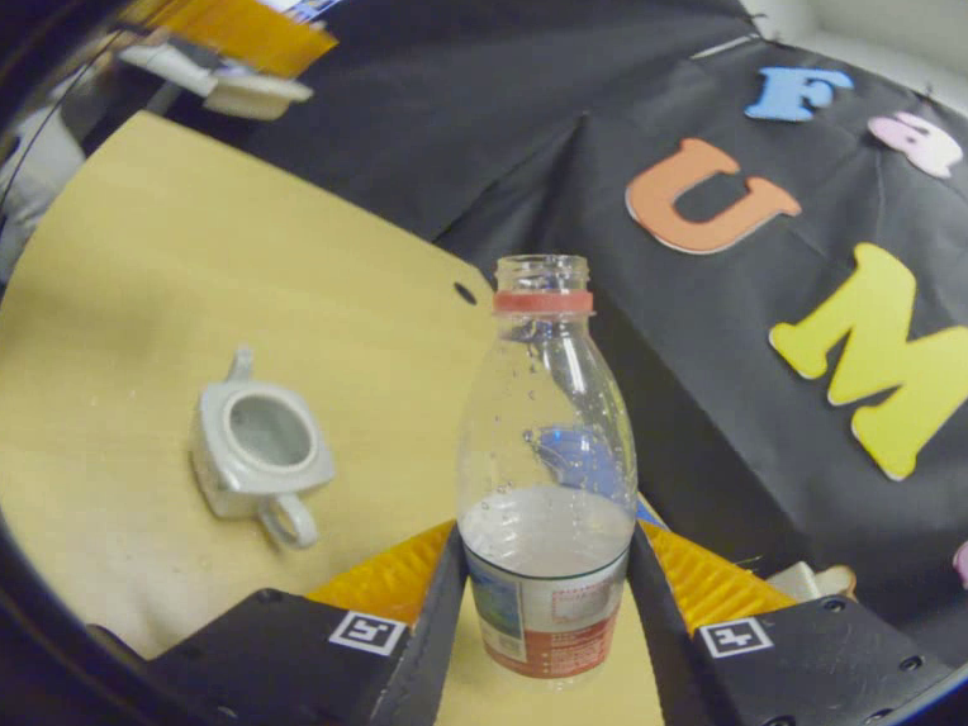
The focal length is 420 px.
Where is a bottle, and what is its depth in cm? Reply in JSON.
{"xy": [544, 455], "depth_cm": 10.9}
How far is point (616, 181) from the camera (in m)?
0.708
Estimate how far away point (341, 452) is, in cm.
25.0
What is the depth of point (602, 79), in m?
0.711
